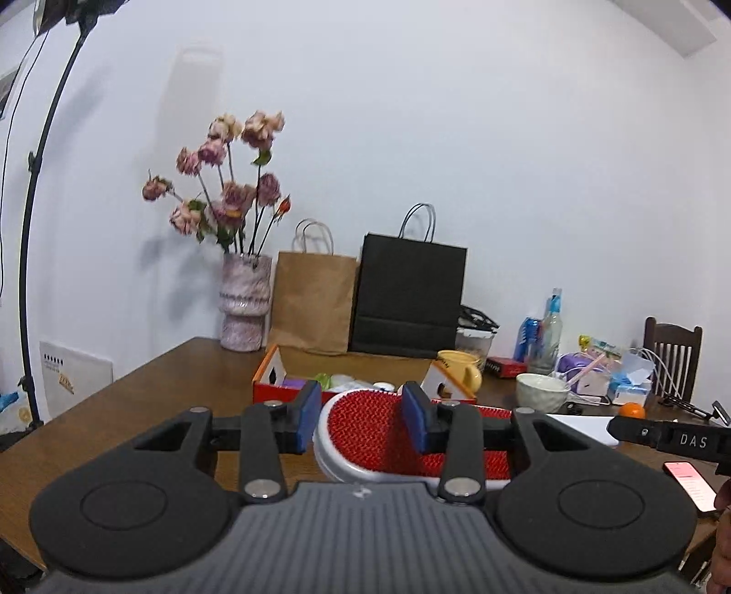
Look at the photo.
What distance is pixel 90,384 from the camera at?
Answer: 87.6 cm
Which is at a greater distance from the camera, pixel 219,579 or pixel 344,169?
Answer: Pixel 344,169
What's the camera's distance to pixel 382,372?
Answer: 68.1 cm
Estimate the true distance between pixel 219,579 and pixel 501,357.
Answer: 101.9 cm
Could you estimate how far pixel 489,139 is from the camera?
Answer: 87.2 cm
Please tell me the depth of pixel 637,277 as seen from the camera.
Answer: 95.2 cm
